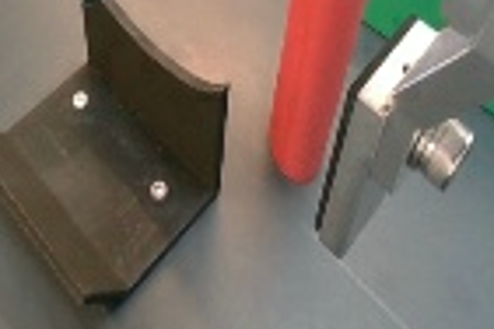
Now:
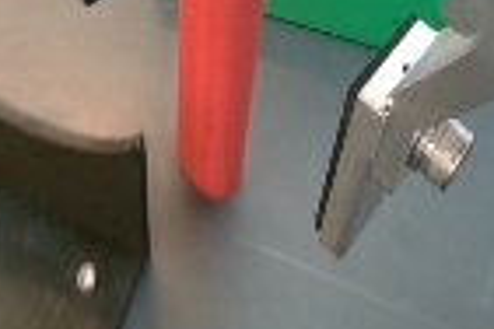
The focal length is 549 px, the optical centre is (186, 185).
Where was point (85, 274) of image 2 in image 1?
[159, 187]
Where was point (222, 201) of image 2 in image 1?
[295, 185]
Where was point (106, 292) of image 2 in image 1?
[172, 209]
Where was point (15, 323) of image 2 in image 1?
[94, 199]
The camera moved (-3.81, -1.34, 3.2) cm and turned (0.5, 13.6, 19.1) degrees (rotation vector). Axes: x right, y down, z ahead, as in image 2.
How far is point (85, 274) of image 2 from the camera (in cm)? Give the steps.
Match in image 1: (159, 187)
Lens distortion: small, but non-square pixels can throw off triangulation
Depth by eye: about 28.7 cm
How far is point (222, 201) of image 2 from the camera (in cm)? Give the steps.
Match in image 1: (295, 185)
Lens distortion: small
With the camera's turn undone = (295, 185) rotated by (-0.5, -13.6, -19.1) degrees = (161, 176)
Shift in x = 161 - 222 = -61 px
Pixels from centre = 161 - 186 = -25 px
Depth = (focal length * move right - pixels from centre * move ahead) / shift = (549 * (-3.81) - (-25) * 3.2) / (-61) = (-2091.69 - (-80)) / (-61) = -2011.69 / (-61) = 33.0 cm
